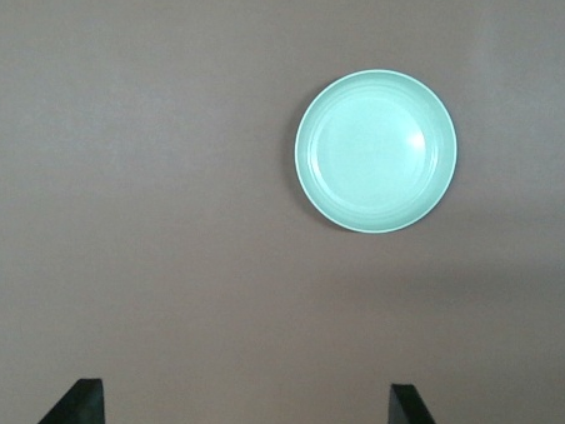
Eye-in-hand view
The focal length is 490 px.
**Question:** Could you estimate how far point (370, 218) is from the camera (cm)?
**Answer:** 62.1

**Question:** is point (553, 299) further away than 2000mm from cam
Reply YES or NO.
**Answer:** NO.

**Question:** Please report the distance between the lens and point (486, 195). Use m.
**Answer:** 0.633

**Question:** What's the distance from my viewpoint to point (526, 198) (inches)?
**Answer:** 25.0

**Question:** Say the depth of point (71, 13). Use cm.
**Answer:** 60.7

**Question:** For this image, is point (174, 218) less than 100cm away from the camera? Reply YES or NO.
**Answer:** YES.

